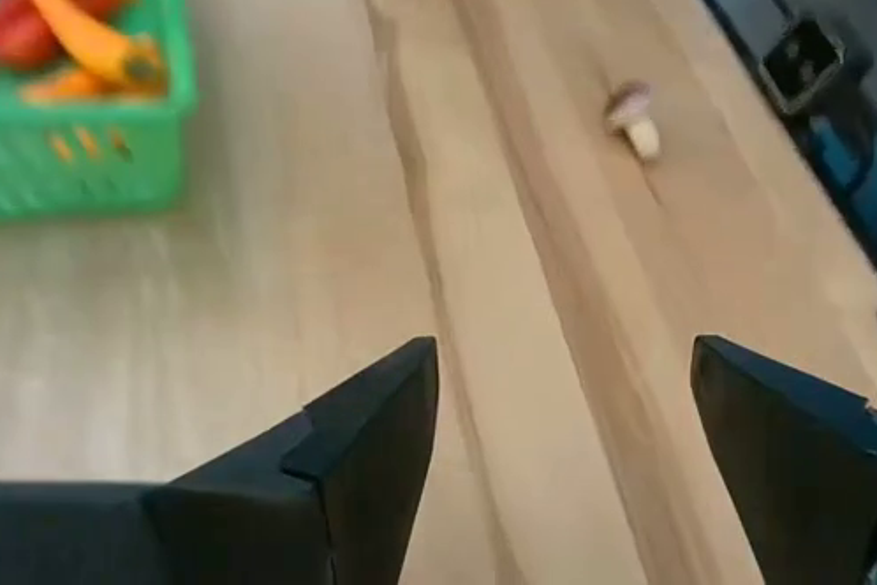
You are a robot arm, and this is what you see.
Which way is the small mushroom seen at (627, 108) from the gripper, left or right? -> right
How much reach is still needed along the approach axis to get level with the small mushroom seen at (627, 108) in cm? Digits only. -> 18.4
What lateral offset do the fingertips have to make up to be aligned with the green basket seen at (83, 155) in cm? -> 13.1 left
Determine the axial distance between the fingertips and the green basket seen at (83, 155). Measure in cm. Digits only. -> 6.3
Up or down in the image to point at the small mushroom seen at (627, 108)? -> up
